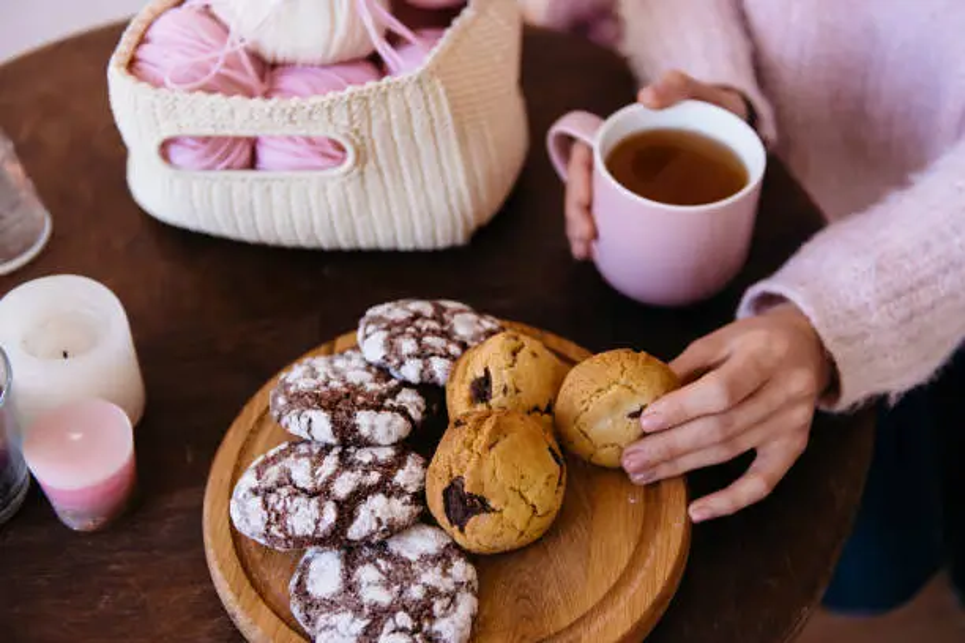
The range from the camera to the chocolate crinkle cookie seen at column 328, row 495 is 26.8 inches.
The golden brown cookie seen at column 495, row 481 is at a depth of 26.5 inches.
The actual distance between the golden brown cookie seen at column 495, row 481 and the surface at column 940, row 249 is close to 10.0 inches.
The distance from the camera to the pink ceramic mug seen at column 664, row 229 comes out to 29.8 inches.
